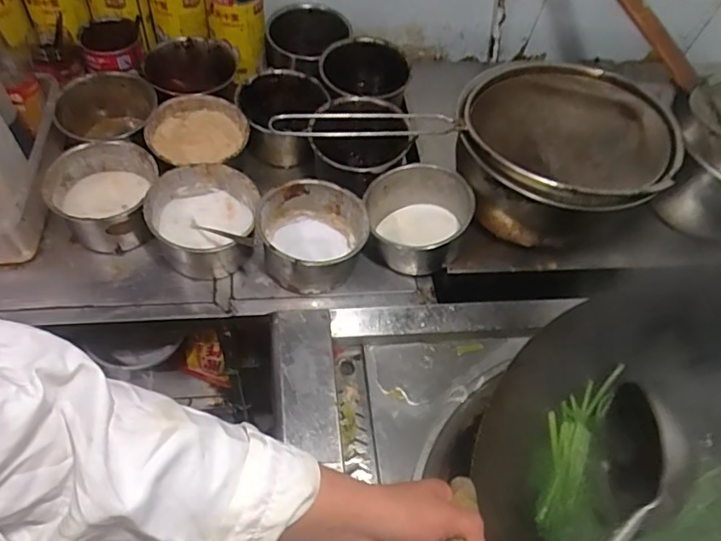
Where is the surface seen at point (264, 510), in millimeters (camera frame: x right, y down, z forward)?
(-69, 171, 363)

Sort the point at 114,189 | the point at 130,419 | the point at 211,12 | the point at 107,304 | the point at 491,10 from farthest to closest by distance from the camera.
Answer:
1. the point at 491,10
2. the point at 211,12
3. the point at 114,189
4. the point at 107,304
5. the point at 130,419

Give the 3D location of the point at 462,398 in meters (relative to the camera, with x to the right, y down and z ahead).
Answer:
(0.138, 0.174, 0.721)

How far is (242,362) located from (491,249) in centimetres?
43.4

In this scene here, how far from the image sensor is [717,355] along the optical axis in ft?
1.669

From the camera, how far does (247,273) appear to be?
77.0 centimetres

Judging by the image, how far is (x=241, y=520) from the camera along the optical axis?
14.06 inches

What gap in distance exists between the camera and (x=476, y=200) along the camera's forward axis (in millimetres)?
755

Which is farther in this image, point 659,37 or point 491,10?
point 491,10

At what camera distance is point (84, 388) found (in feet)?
1.013

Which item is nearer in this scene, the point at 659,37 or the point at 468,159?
the point at 468,159

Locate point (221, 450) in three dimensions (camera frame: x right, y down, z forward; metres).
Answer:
(-0.099, 0.128, 0.364)

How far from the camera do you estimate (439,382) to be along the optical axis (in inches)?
28.77

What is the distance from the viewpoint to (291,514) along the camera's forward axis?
0.369 metres

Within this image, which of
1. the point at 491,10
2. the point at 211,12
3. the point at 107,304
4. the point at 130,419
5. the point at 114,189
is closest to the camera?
the point at 130,419

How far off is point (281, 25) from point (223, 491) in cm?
79.0

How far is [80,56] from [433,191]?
23.73 inches

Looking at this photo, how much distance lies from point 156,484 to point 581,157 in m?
0.731

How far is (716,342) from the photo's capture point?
1.664ft

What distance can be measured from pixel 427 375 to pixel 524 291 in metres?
0.192

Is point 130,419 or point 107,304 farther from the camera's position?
point 107,304

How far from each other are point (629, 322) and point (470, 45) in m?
0.782

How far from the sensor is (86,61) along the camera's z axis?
2.714 ft
